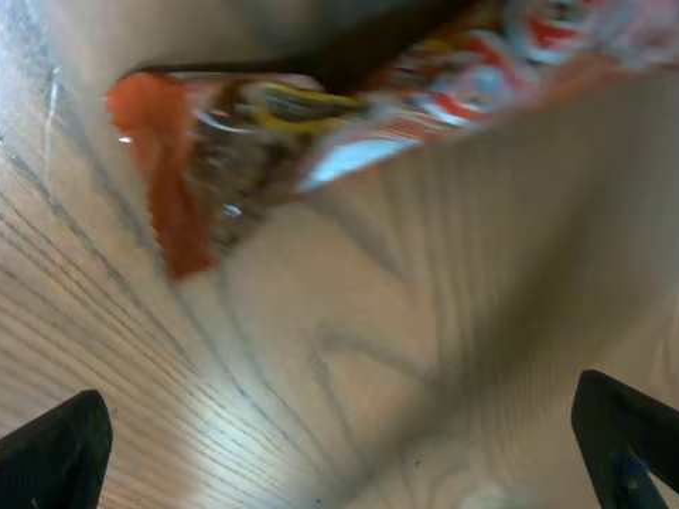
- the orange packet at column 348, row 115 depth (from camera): 4 in.
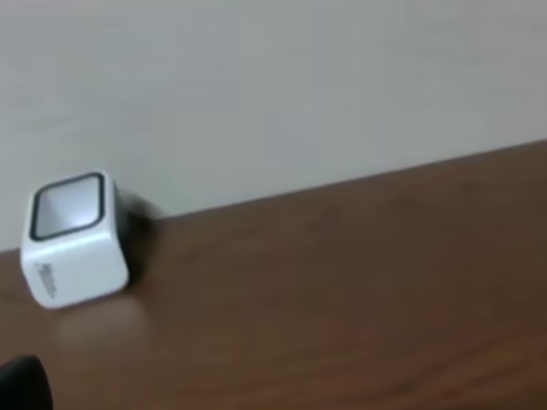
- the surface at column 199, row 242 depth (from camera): 23 in.
